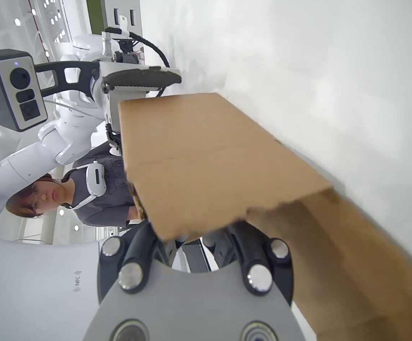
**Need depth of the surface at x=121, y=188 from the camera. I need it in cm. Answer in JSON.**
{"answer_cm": 83.6}

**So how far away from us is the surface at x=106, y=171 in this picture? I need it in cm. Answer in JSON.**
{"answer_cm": 83.0}

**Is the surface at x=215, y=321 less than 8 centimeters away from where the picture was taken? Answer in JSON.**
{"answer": true}

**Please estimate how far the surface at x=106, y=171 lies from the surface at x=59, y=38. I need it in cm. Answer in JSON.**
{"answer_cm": 746.8}

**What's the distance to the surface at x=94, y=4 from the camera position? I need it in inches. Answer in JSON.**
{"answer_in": 22.5}

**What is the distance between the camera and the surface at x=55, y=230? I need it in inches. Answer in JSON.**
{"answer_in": 142.5}

